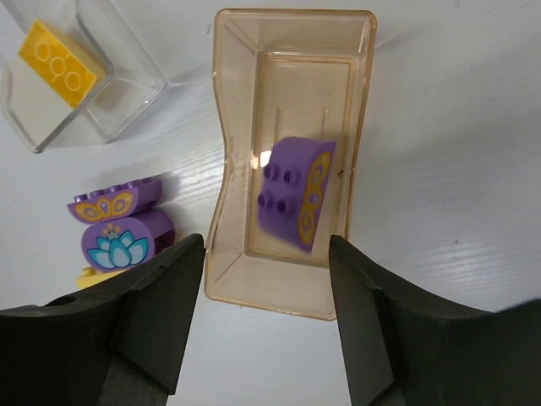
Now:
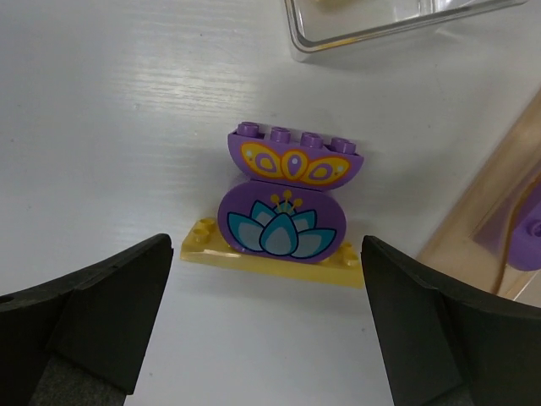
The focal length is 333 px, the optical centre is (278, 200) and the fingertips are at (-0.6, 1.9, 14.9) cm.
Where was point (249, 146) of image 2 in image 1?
[79, 207]
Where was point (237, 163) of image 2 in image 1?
[78, 219]
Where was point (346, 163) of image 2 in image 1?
[129, 194]
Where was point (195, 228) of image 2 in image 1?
[83, 268]
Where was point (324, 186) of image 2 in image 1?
[126, 213]
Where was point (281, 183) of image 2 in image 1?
[104, 221]
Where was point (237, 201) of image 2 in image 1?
[88, 241]
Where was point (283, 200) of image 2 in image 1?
[109, 230]
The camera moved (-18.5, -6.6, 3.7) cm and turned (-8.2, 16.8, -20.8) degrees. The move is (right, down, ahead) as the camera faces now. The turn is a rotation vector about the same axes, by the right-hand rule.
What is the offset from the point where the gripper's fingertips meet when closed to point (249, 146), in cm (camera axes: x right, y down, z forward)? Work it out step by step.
Same point in image 1: (79, 207)
Lens distortion: small
With the camera's turn undone = (79, 207) rotated by (8.2, -16.8, 20.8) degrees = (-69, 41)
Shift in x = -69 - 249 = -318 px
Pixels from centre = -69 - 278 = -347 px
Depth = (focal length * move right - pixels from centre * move ahead) / shift = (333 * (-18.5) - (-347) * 3.7) / (-318) = (-6160.5 - (-1283.9)) / (-318) = -4876.6 / (-318) = 15.3 cm
Right of the camera = (x - centre x) * depth / focal length = (249 - 278) * 15.3 / 333 = -1.3 cm
Down from the camera = (y - centre y) * depth / focal length = (146 - 200) * 15.3 / 333 = -2.5 cm
From the fingertips = (right, down, depth) - fingertips = (-1.3, -2.5, 15.3) - (-0.6, 1.9, 14.9) = (-0.7, -4.4, 0.4) cm
Between the fingers? no
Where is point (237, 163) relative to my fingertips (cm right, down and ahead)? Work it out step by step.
Same point in image 1: (78, 219)
Lens distortion: small
With the camera's turn undone = (78, 219) rotated by (8.2, -16.8, 20.8) degrees = (-75, 55)
Shift in x = -75 - 237 = -312 px
Pixels from centre = -75 - 278 = -353 px
Depth = (focal length * move right - pixels from centre * move ahead) / shift = (333 * (-18.5) - (-353) * 3.7) / (-312) = (-6160.5 - (-1306.1)) / (-312) = -4854.4 / (-312) = 15.6 cm
Right of the camera = (x - centre x) * depth / focal length = (237 - 278) * 15.6 / 333 = -1.9 cm
Down from the camera = (y - centre y) * depth / focal length = (163 - 200) * 15.6 / 333 = -1.7 cm
From the fingertips = (right, down, depth) - fingertips = (-1.9, -1.7, 15.6) - (-0.6, 1.9, 14.9) = (-1.3, -3.6, 0.7) cm
Between the fingers? no
